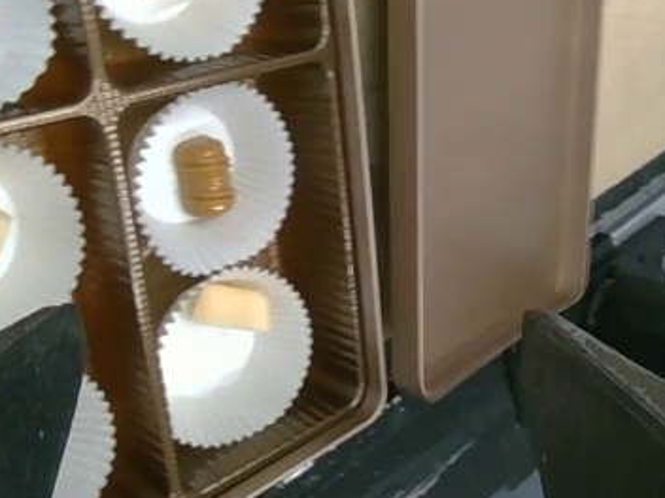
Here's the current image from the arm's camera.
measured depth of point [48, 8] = 25.1 cm
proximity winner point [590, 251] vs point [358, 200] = point [358, 200]
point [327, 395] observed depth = 36.5 cm
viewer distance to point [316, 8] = 30.6 cm
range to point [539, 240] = 51.4 cm
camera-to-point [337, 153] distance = 32.8 cm
